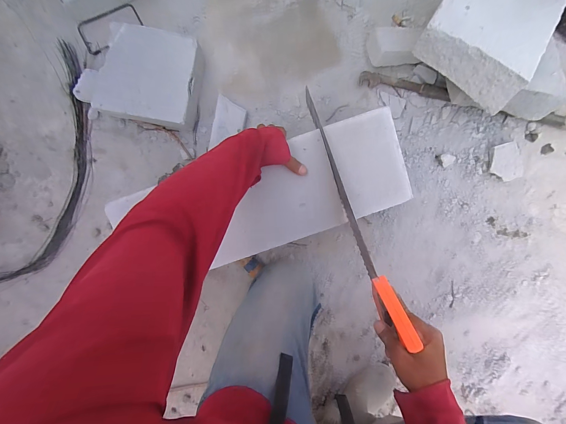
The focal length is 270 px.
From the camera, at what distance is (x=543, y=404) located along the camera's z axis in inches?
27.86

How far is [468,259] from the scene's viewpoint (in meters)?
0.698

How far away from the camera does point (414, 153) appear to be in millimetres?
688

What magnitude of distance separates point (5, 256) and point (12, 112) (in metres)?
0.376

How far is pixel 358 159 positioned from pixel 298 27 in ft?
1.304

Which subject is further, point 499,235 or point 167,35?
point 499,235

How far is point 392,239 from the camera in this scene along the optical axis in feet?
2.297

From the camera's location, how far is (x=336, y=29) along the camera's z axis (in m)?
0.679

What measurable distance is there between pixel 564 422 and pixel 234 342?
0.905 meters

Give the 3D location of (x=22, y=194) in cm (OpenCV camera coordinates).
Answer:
(-67.4, -4.6, 70.3)

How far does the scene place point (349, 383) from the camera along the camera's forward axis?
0.709 metres

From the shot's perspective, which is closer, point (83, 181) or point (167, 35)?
point (167, 35)

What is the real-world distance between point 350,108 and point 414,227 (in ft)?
1.135

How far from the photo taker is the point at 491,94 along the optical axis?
0.511 metres

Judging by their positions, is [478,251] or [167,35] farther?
[478,251]

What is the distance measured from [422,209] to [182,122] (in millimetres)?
623

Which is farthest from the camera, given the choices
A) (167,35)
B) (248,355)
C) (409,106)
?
(409,106)

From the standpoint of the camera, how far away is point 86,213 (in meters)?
0.686

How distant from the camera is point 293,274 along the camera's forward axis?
1.958 ft

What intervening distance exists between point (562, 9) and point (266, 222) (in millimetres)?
675

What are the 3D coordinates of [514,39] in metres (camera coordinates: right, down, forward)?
(0.416, -0.310, 0.487)

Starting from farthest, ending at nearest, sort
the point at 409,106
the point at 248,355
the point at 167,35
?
the point at 409,106 > the point at 167,35 > the point at 248,355

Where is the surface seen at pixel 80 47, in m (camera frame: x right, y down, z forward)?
(-0.507, -0.411, 0.680)
